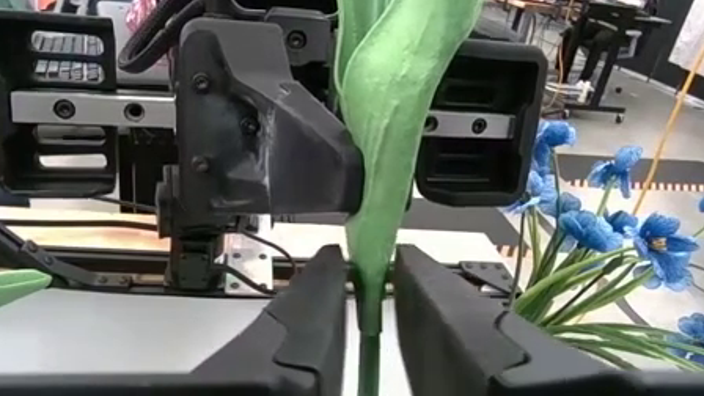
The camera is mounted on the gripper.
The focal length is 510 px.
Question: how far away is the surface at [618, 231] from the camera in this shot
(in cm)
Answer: 29.9

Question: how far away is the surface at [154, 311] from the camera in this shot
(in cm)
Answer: 51.0

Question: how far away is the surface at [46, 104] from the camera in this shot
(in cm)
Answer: 14.6

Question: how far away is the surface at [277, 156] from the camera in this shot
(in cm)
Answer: 13.9

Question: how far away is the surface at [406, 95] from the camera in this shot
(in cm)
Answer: 10.9

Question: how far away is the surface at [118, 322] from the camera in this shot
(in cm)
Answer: 48.9

